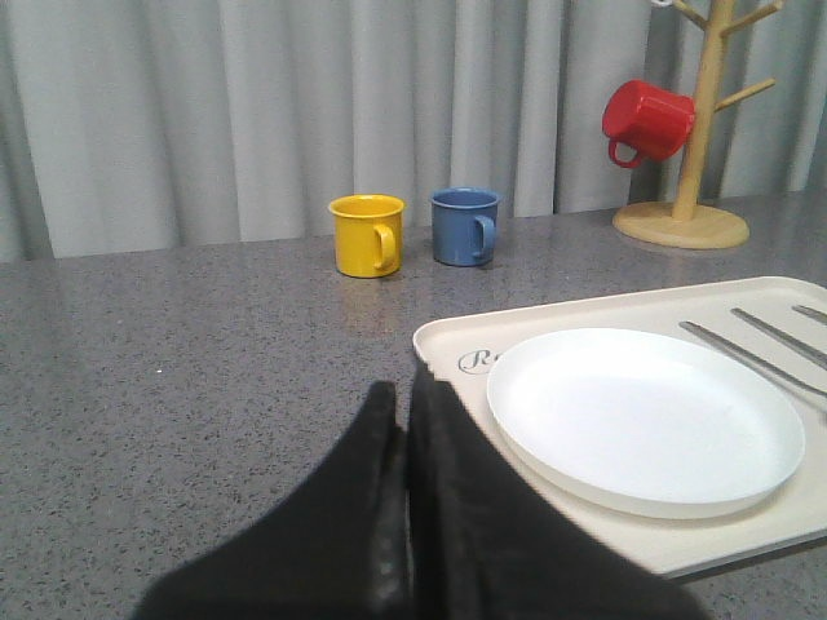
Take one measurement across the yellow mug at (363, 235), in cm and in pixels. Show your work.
True size ≈ 6.7 cm
Edge pixels: (335, 235), (401, 235)
Apparent size = 401 - 335 = 66 px
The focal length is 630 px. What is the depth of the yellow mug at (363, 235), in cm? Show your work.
Depth = focal length · true size / apparent size = 630 · 6.7 / 66 = 64.0 cm
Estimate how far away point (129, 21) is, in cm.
63.9
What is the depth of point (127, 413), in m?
0.43
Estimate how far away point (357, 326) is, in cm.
54.6
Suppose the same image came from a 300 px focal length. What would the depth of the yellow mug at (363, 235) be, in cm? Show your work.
Depth = focal length · true size / apparent size = 300 · 6.7 / 66 = 30.5 cm
